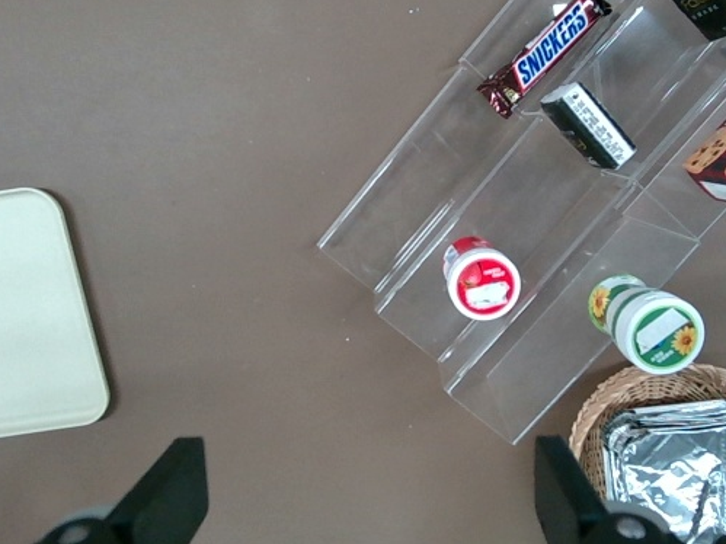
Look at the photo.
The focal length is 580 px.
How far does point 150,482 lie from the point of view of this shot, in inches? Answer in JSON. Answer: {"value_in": 4.9}
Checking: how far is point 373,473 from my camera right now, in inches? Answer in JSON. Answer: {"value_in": 26.4}
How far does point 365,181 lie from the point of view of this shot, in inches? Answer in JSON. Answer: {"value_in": 23.5}
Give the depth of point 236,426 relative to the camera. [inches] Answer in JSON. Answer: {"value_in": 26.2}
